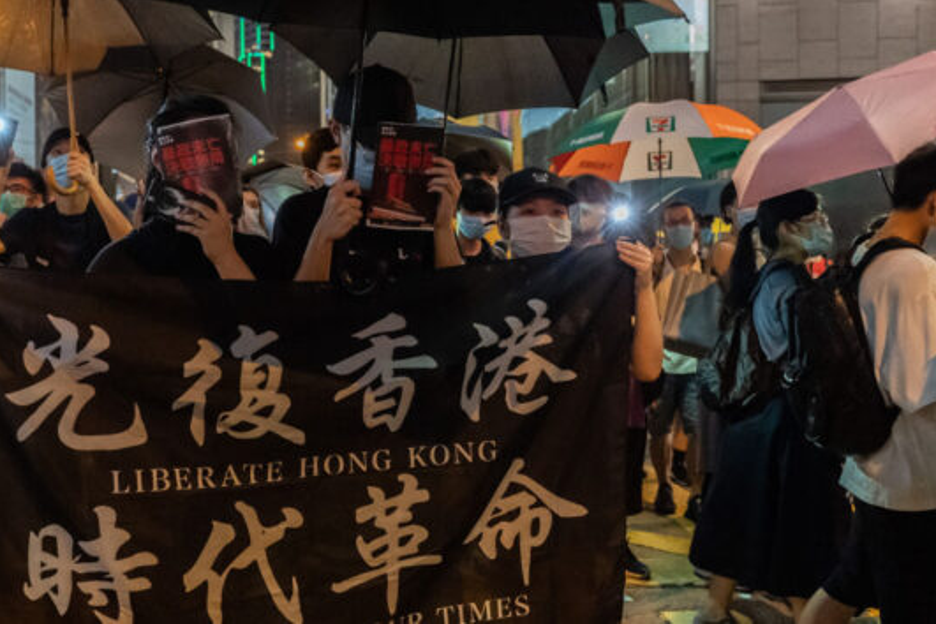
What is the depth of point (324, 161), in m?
5.016
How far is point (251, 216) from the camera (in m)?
6.922
